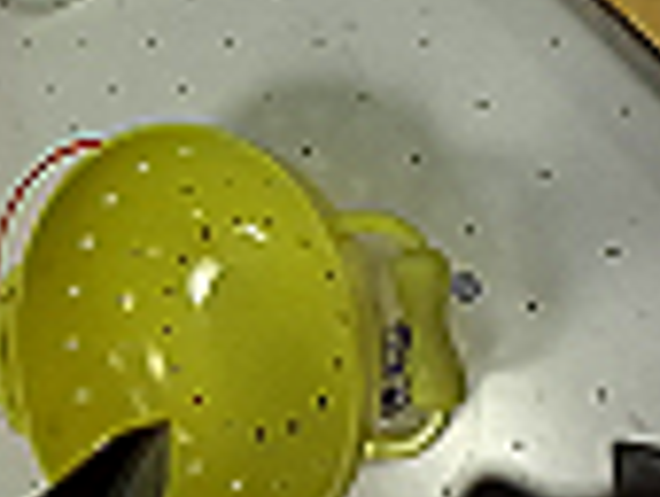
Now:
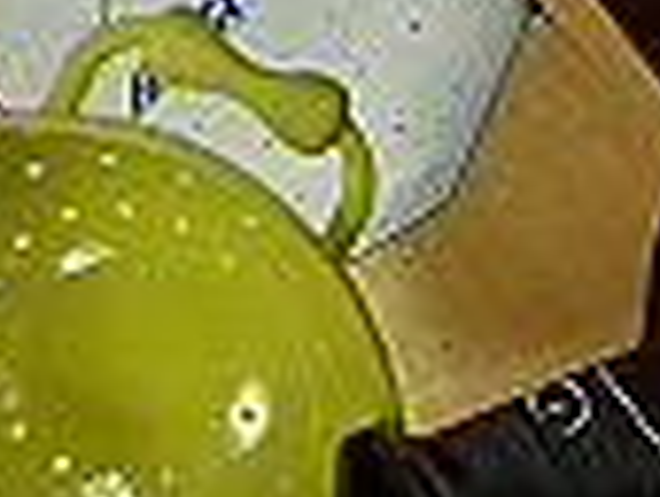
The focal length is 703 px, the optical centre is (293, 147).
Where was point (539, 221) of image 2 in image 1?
out of view
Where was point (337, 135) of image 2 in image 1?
moved
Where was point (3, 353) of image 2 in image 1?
out of view
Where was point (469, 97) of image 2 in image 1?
out of view
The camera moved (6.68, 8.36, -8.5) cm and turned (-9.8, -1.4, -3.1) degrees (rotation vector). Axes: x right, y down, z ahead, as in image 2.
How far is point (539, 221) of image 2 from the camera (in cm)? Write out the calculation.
Same point in image 1: out of view, so can't triangulate
Depth ≈ 21.3 cm
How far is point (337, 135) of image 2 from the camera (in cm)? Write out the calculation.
Same point in image 1: it moved, so can't triangulate
Depth ≈ 14.3 cm
